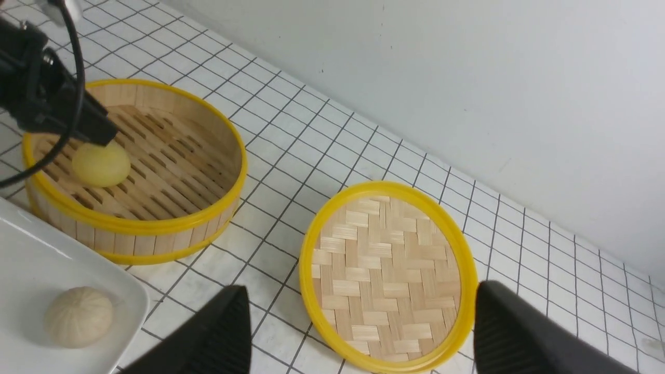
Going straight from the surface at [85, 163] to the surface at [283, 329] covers 11 inches.
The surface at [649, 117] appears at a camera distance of 26 inches.
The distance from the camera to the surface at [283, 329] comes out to 20 inches.
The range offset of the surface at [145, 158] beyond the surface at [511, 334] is 18 inches.
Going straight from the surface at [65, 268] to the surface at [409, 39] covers 22 inches.
